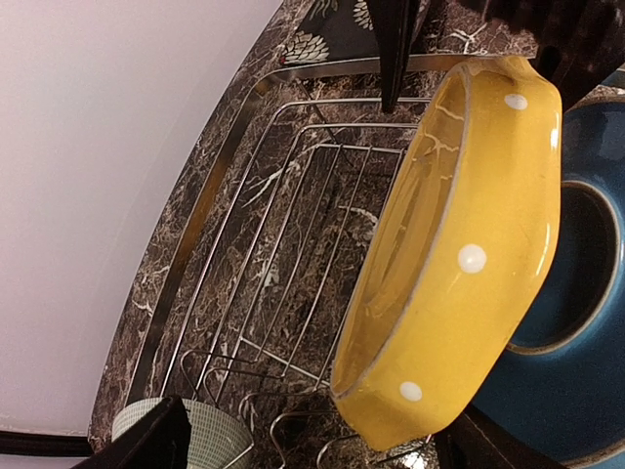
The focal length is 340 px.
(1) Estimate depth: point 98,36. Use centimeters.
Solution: Looks like 34.9 centimeters.
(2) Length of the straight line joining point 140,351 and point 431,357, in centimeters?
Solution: I'd say 42.9 centimeters.
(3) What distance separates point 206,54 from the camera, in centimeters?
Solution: Approximately 49.0 centimeters.
